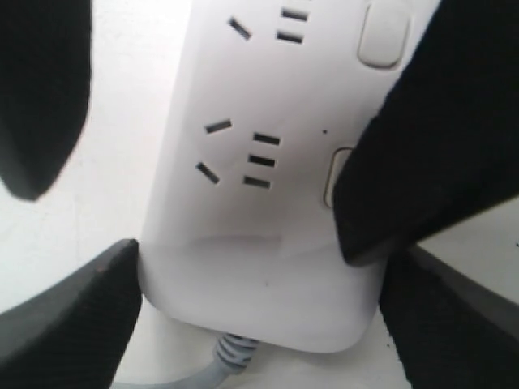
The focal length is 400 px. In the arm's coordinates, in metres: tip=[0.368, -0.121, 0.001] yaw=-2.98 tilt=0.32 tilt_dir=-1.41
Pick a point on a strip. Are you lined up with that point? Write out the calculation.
Strip: at (243, 202)
Where the gripper would land: (263, 282)
Error right in the image ≈ -0.006 m
Error up in the image ≈ 0.025 m
Image right, in the arm's axes = (cos(yaw), sin(yaw)) = (cos(-2.98), sin(-2.98)) = (-0.987, -0.161)
Image up, in the arm's axes = (-sin(yaw), cos(yaw)) = (0.161, -0.987)
Move = error right × image right + error up × image up = -0.006 × (-0.987, -0.161) + 0.025 × (0.161, -0.987) = (0.010, -0.024) m
New position = tip + move = (0.368, -0.121) + (0.010, -0.024) = (0.378, -0.145) m
Distance to move = √(0.010² + (-0.024)²) = 0.026 m
Lined up (within 0.02 m)? 0.026 ≥ 0.02, so no
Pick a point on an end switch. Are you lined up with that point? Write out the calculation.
End switch: at (333, 174)
Where the gripper would land: (263, 282)
Error right in the image ≈ 0.019 m
Error up in the image ≈ 0.033 m
Image right, in the arm's axes = (cos(yaw), sin(yaw)) = (cos(-2.98), sin(-2.98)) = (-0.987, -0.161)
Image up, in the arm's axes = (-sin(yaw), cos(yaw)) = (0.161, -0.987)
Move = error right × image right + error up × image up = 0.019 × (-0.987, -0.161) + 0.033 × (0.161, -0.987) = (-0.013, -0.036) m
New position = tip + move = (0.368, -0.121) + (-0.013, -0.036) = (0.355, -0.157) m
Distance to move = √((-0.013)² + (-0.036)²) = 0.038 m
Lined up (within 0.02 m)? 0.038 ≥ 0.02, so no
